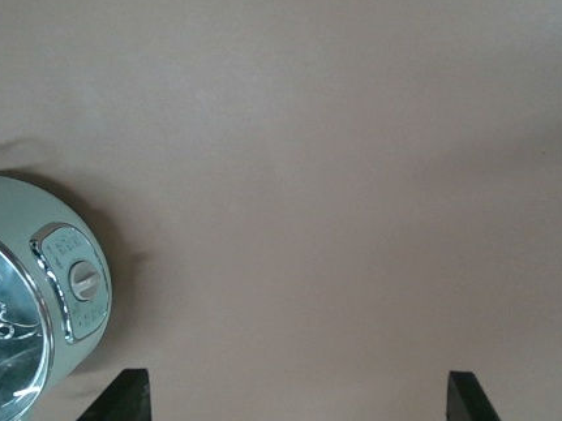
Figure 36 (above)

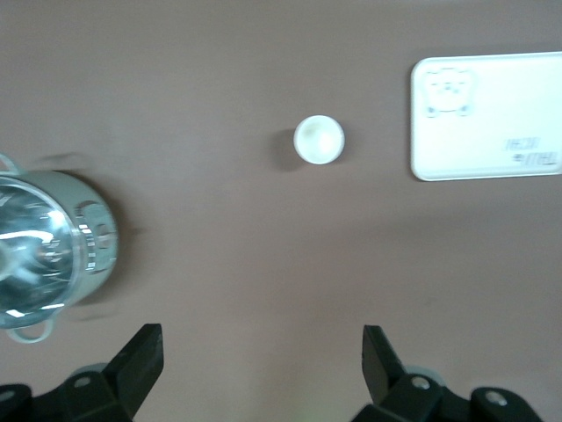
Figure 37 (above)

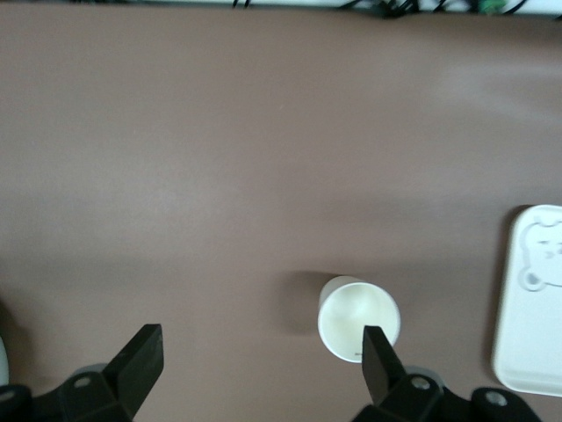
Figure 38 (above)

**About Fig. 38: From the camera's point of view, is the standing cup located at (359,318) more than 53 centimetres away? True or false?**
false

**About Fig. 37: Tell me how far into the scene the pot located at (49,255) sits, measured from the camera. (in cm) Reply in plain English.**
I'd estimate 58.3 centimetres.

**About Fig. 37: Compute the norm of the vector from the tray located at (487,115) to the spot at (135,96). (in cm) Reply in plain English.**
Approximately 65.3 centimetres.

